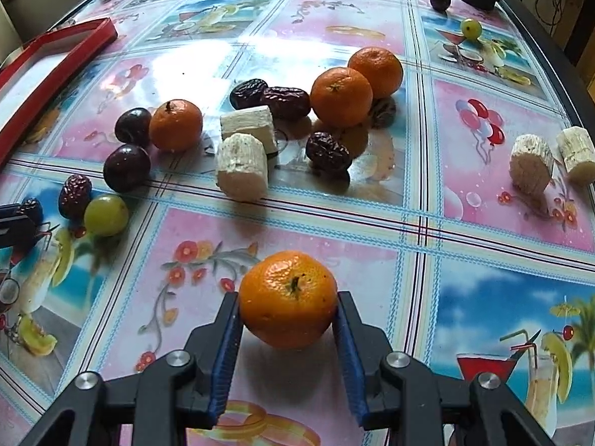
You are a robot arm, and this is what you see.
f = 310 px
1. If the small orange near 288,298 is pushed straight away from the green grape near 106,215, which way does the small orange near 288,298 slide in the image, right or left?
Right.
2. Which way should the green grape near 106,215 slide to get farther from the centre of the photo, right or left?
Left.
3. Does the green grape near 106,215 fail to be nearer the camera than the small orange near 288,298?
Yes.
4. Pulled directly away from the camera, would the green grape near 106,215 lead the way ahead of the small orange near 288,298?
Yes.
